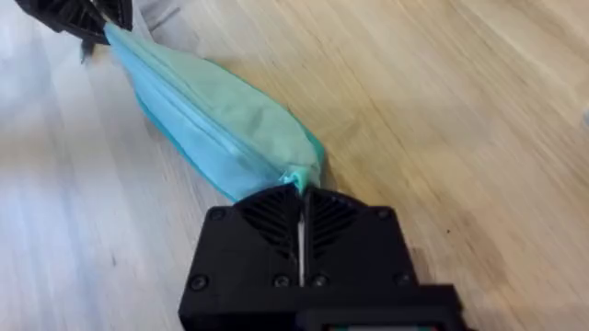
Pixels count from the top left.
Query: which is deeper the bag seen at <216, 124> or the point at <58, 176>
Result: point at <58, 176>
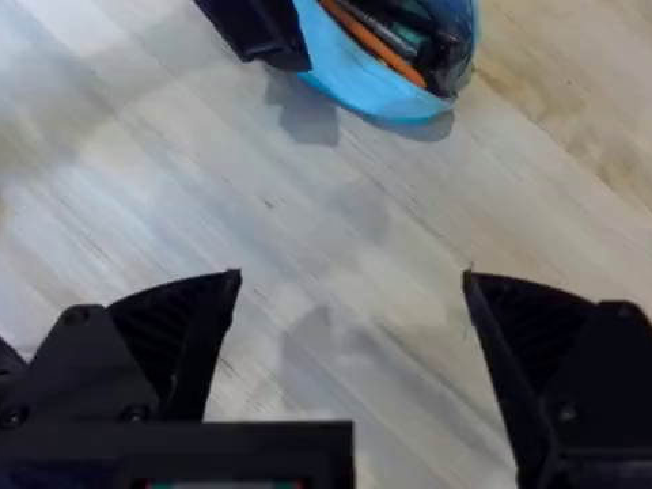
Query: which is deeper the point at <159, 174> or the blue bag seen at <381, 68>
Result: point at <159, 174>
